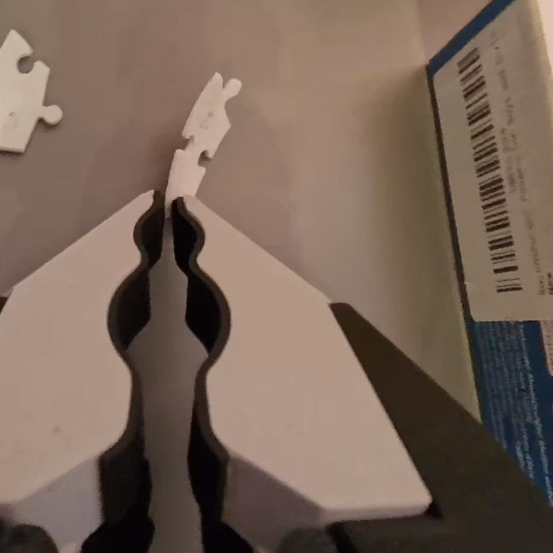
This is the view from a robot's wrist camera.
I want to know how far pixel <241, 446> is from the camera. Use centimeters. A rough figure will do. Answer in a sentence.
Measured from the camera, pixel <241, 446> is 7cm away.
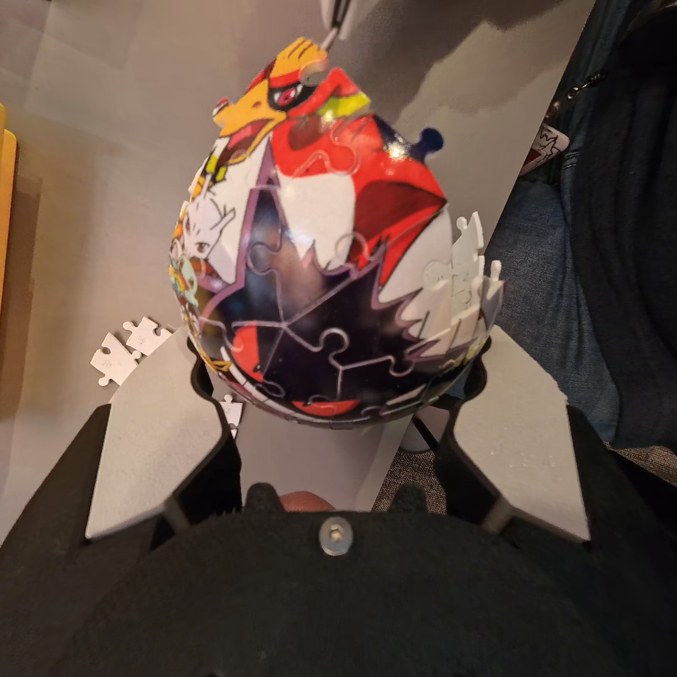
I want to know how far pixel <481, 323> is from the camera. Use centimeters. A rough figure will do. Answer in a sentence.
Measured from the camera, pixel <481, 323> is 8cm away.
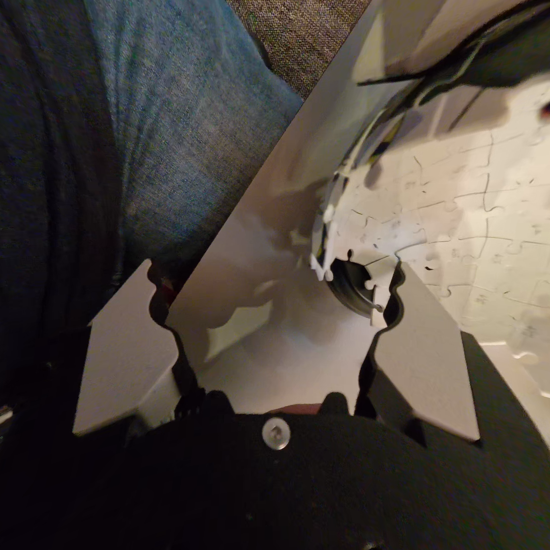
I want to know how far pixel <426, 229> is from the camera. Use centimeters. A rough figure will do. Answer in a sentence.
Measured from the camera, pixel <426, 229> is 12cm away.
